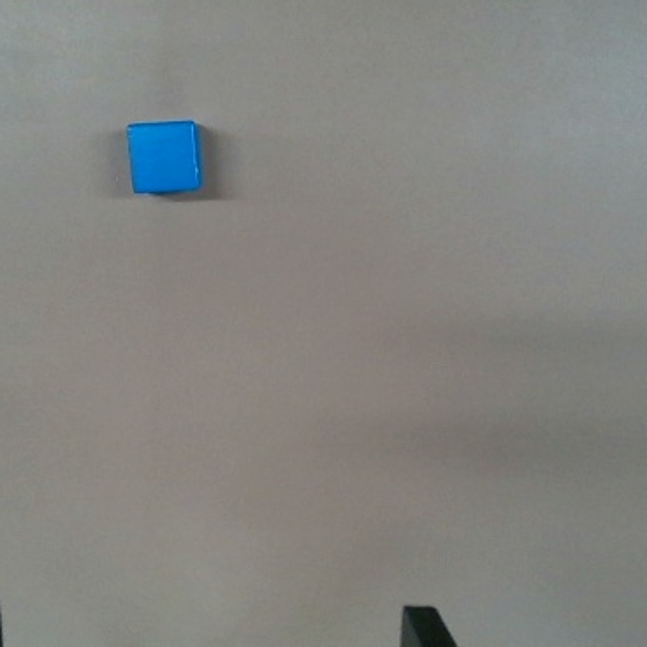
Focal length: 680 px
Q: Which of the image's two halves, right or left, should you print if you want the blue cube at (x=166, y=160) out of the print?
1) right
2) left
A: 1
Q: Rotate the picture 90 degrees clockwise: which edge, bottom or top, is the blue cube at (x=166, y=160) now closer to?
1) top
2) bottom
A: 1
